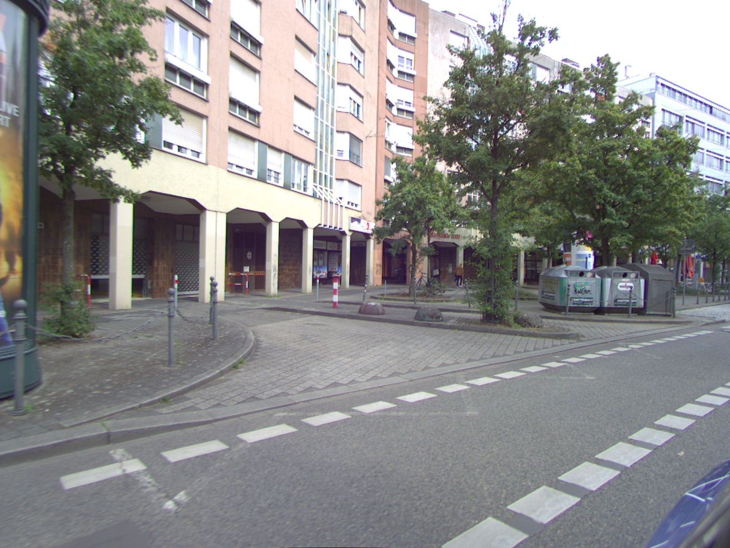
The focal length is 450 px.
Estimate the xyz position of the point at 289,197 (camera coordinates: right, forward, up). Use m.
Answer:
(-3.46, 20.39, 3.37)

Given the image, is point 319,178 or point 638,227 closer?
point 638,227

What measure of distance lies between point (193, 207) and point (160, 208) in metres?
1.60

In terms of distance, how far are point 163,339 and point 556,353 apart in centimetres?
751

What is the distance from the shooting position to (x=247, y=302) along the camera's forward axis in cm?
1589

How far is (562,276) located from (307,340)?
1063cm

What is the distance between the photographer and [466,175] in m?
11.6

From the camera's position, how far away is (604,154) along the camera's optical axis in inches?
713

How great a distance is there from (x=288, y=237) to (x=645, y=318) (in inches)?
661

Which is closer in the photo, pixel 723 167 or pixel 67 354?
pixel 67 354

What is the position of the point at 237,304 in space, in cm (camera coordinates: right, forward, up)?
(-442, 1533, -100)

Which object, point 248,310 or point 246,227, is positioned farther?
point 246,227

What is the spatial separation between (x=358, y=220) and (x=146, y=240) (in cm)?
1347

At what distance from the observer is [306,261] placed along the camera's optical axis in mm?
22177

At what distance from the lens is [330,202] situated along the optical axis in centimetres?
2394

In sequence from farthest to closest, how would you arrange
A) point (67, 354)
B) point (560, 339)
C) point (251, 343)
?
point (560, 339) → point (251, 343) → point (67, 354)

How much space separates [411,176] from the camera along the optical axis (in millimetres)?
20990

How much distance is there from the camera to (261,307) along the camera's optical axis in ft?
47.7

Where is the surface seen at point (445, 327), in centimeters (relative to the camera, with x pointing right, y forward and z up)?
(203, 1174, -132)

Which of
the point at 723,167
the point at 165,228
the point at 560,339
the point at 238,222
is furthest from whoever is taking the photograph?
the point at 723,167

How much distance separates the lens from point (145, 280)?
1652 centimetres

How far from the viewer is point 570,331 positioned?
440 inches

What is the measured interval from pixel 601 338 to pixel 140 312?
1175 centimetres
